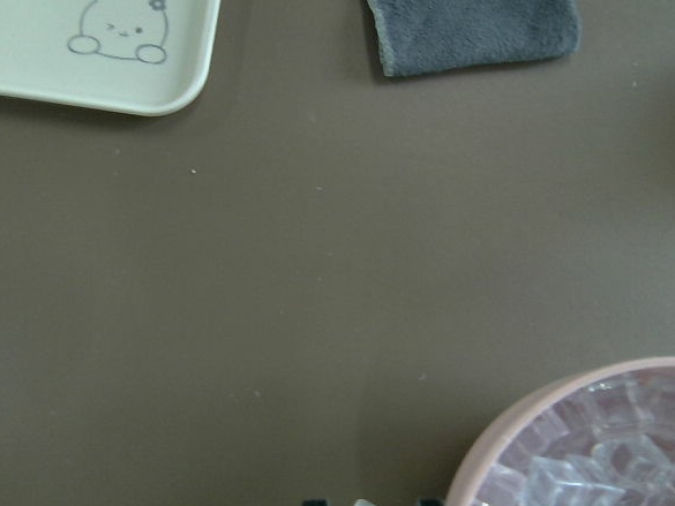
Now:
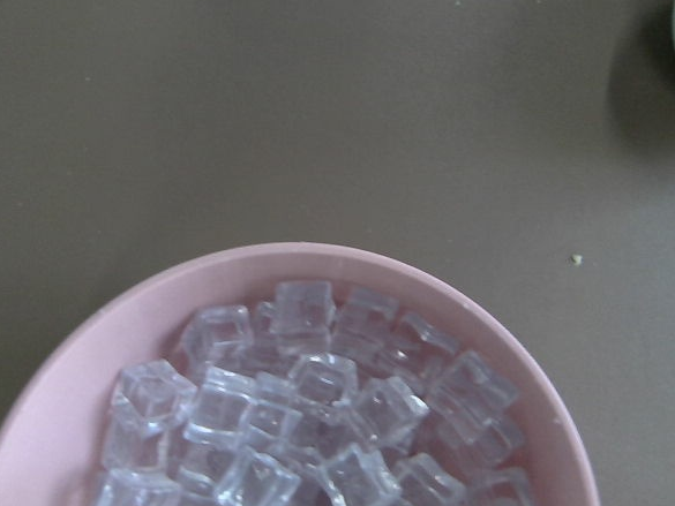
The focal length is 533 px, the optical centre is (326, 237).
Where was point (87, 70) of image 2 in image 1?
[315, 181]
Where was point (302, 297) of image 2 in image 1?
[610, 390]
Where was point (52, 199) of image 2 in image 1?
[306, 304]
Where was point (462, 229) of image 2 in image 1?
[670, 292]
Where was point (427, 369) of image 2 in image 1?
out of view
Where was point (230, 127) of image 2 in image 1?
[452, 220]
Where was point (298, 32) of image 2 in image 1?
[498, 126]
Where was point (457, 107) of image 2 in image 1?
[649, 180]
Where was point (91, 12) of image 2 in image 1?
[310, 125]
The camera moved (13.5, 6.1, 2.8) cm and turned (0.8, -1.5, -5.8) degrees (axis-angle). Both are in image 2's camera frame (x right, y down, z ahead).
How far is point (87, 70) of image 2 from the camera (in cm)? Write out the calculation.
Match in image 1: (315, 181)
Lens distortion: small
Without the rotation = (315, 181) rotated by (-0.8, 1.5, 5.8) degrees = (334, 188)
Parallax in x = 334 − 87 = 247 px
Pixels from centre = 334 − 326 = 8 px
Depth = (focal length × move right − pixels from centre × move ahead) / parallax = (533 × 13.5 − 8 × 2.8) / 247 = (7195.5 − 22.4) / 247 = 7173.1 / 247 = 29.0 cm
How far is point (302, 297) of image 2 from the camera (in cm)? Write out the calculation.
Match in image 1: (610, 390)
Lens distortion: small
Without the rotation = (610, 390) rotated by (-0.8, 1.5, 5.8) degrees = (612, 430)
Parallax in x = 612 − 302 = 310 px
Pixels from centre = 612 − 326 = 286 px
Depth = (focal length × move right − pixels from centre × move ahead) / parallax = (533 × 13.5 − 286 × 2.8) / 310 = (7195.5 − 800.8) / 310 = 6394.7 / 310 = 20.6 cm
